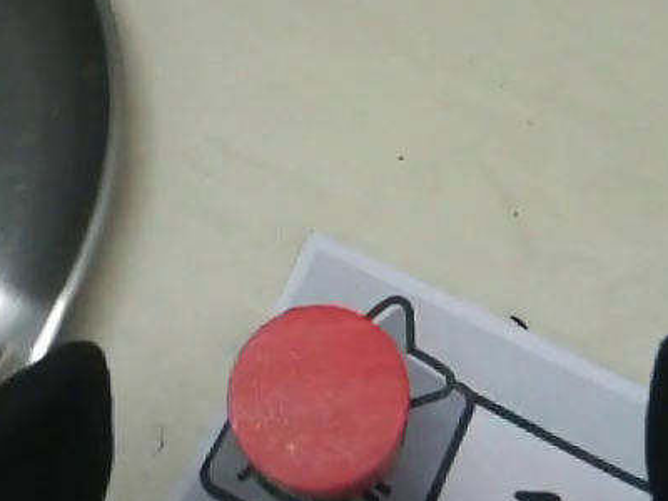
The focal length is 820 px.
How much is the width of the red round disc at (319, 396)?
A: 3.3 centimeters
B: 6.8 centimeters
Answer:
A
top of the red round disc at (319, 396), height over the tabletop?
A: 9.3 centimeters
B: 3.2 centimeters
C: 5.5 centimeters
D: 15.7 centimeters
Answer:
C
